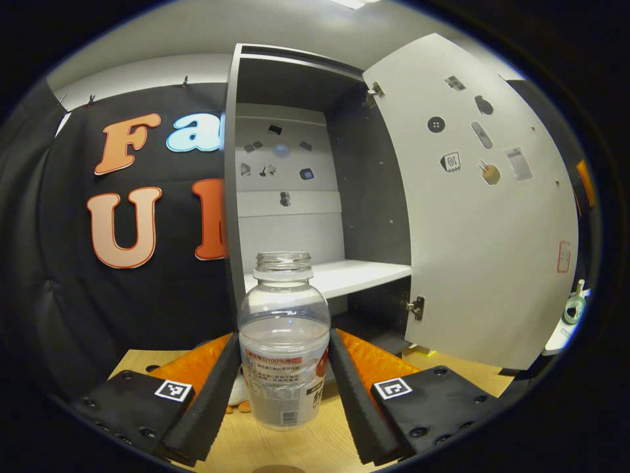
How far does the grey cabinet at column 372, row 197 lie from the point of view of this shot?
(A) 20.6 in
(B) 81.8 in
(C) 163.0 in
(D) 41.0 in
(A) 20.6 in
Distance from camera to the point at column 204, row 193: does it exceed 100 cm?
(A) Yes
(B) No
(B) No
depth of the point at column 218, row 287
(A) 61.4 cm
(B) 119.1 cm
(A) 61.4 cm
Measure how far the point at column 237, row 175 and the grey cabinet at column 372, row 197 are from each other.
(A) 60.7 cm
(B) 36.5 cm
(B) 36.5 cm
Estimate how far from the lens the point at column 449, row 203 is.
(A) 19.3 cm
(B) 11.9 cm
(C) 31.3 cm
(C) 31.3 cm
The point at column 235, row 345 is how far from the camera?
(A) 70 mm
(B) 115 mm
(B) 115 mm
